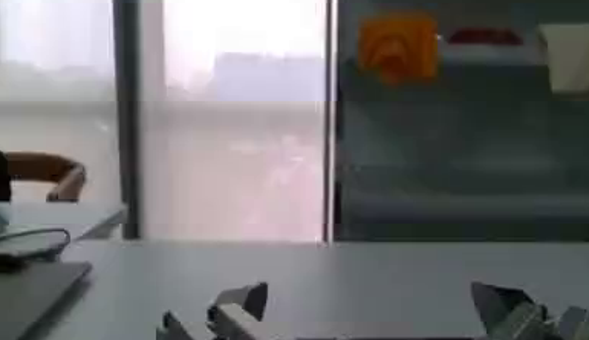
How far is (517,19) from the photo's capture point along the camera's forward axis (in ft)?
4.94

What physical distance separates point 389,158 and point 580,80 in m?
0.59

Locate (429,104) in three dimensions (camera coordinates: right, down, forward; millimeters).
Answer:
(413, -198, 1510)

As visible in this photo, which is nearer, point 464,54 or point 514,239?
point 464,54

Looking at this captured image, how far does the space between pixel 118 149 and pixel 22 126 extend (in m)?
0.35

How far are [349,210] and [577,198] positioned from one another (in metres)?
0.57

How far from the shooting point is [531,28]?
1501 mm

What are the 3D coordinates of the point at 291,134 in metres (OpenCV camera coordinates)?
(-0.006, -0.124, 1.756)

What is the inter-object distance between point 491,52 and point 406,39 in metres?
0.22

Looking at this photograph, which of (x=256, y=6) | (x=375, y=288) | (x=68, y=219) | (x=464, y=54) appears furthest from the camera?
(x=256, y=6)

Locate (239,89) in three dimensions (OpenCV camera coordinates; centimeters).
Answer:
(-18.4, -27.5, 175.6)

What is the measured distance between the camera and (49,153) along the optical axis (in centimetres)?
170.6

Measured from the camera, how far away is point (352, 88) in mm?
1517

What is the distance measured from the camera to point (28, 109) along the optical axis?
1.84 metres

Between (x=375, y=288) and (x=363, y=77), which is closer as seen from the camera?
(x=375, y=288)

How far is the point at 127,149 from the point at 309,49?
2.349 ft

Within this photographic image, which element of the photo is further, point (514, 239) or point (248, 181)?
point (248, 181)

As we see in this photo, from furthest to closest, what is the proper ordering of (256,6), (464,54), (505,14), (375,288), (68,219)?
1. (256,6)
2. (505,14)
3. (464,54)
4. (68,219)
5. (375,288)

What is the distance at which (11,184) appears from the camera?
1.79 meters

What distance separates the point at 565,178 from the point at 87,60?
1602 mm

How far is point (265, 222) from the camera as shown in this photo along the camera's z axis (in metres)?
1.81

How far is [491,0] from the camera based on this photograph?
150.3 cm

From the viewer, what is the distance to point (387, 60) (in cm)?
112.8
